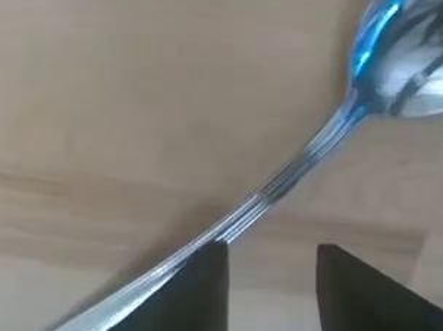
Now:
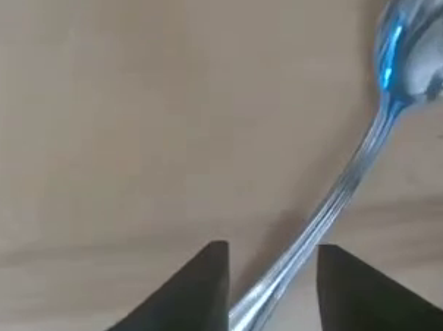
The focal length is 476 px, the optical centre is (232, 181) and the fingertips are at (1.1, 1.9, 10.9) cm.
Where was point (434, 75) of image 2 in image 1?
[411, 79]
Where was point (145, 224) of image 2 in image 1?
[40, 162]
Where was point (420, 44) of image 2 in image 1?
[409, 36]
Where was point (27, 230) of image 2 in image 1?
out of view
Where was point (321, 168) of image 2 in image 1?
[258, 161]
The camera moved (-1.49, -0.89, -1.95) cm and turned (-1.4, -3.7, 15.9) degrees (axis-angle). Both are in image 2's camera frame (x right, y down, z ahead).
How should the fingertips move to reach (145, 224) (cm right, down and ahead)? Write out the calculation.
In image 1: (40, 162)
Lens distortion: small
Without the rotation = (40, 162) rotated by (1.4, 3.7, -15.9) degrees = (75, 199)
Shift in x = 75 − 145 = -70 px
Pixels from centre = 75 − 232 = -157 px
Depth = (focal length × move right − pixels from centre × move ahead) ÷ shift = (476 × (-1.49) − (-157) × (-1.95)) ÷ (-70) = (-709.24 − 306.15) ÷ (-70) = -1015.39 ÷ (-70) = 14.5 cm
Right of the camera = (x − centre x) × depth ÷ focal length = (145 − 232) × 14.5 ÷ 476 = -2.7 cm
Down from the camera = (y − centre y) × depth ÷ focal length = (224 − 181) × 14.5 ÷ 476 = 1.3 cm
Offset = (right, down, depth) − fingertips = (-2.7, 1.3, 14.5) − (1.1, 1.9, 10.9) = (-3.8, -0.6, 3.6) cm
Would the fingertips close on that exact spot? no
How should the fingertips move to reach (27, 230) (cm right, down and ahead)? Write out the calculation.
In image 1: out of view, so can't triangulate
Depth by eye ≈ 14.2 cm
Right of the camera = (x − centre x) × depth ÷ focal length = (27 − 232) × 14.2 ÷ 476 = -6.1 cm
Down from the camera = (y − centre y) × depth ÷ focal length = (230 − 181) × 14.2 ÷ 476 = 1.5 cm
Offset = (right, down, depth) − fingertips = (-6.1, 1.5, 14.2) − (1.1, 1.9, 10.9) = (-7.2, -0.4, 3.3) cm
Would the fingertips close on that exact spot? no
